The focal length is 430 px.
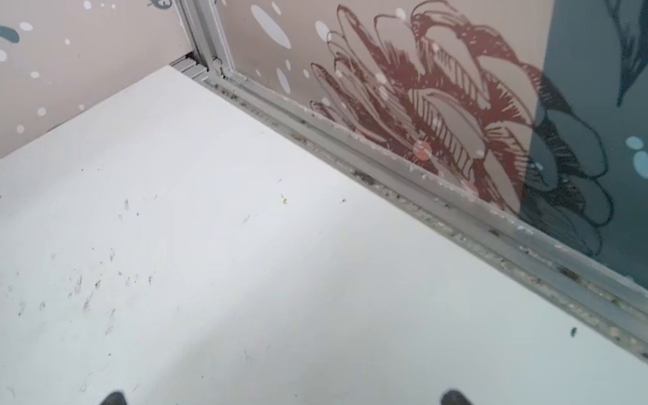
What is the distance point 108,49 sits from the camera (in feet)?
1.589

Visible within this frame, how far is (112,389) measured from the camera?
0.239m

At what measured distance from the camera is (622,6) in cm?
20.4

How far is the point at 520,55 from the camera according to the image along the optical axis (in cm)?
25.5

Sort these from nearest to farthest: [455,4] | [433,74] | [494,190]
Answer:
[455,4] < [433,74] < [494,190]

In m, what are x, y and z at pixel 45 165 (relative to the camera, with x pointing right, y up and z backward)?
(-0.281, 0.035, -0.402)

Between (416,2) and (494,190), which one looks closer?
(416,2)

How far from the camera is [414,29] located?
29.8 centimetres

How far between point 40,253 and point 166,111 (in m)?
0.179

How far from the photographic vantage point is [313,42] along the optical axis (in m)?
0.396

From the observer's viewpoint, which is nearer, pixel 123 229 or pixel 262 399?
pixel 262 399

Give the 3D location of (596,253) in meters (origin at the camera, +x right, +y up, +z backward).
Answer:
(0.177, -0.030, -0.302)

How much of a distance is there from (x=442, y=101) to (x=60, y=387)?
0.306 meters

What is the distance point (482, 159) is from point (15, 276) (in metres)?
0.361

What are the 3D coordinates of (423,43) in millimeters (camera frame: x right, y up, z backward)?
(69, 105, -300)

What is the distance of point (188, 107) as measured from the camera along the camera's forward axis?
0.431m

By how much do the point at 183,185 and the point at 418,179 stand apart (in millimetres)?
201

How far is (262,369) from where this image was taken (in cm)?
23.4

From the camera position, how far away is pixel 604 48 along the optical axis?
221 mm

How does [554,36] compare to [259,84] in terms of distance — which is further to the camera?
[259,84]

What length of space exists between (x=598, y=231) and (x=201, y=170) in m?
0.289

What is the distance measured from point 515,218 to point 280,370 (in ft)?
0.689

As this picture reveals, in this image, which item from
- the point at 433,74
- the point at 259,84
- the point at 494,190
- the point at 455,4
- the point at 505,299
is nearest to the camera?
the point at 505,299
